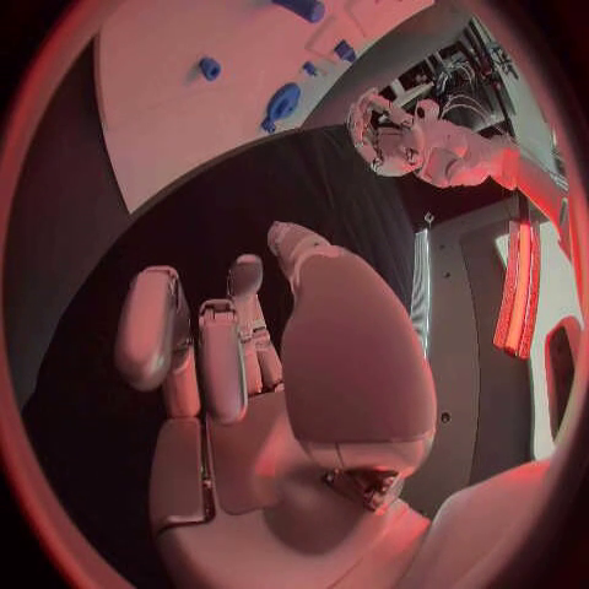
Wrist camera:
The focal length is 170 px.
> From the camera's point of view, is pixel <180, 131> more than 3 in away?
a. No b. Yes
b.
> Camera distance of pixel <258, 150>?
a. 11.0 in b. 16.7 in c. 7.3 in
a.
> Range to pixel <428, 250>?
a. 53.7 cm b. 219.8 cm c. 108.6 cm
b.
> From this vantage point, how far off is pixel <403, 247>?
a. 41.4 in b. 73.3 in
b.
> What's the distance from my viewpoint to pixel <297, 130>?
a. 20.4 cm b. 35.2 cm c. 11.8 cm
b.
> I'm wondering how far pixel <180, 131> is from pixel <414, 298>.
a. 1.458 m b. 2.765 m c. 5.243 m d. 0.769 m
b.
